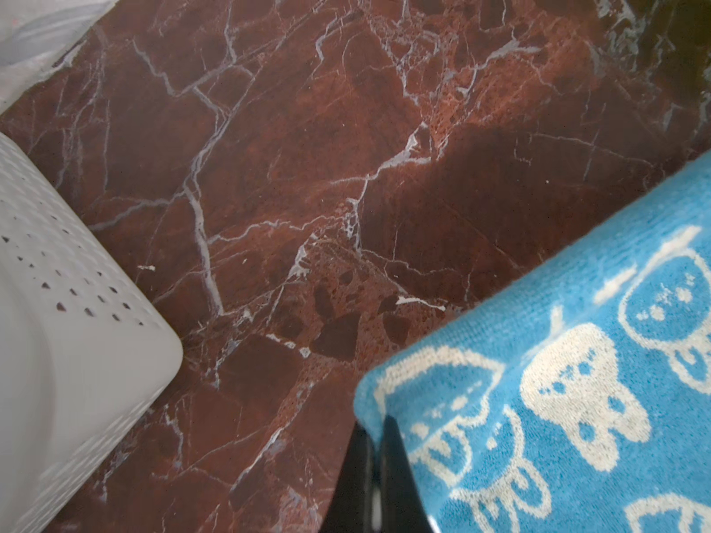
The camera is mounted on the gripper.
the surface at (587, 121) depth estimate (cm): 16
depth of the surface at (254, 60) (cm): 20
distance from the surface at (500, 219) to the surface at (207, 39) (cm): 22
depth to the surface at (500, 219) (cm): 16
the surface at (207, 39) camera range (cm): 21
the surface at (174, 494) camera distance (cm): 18
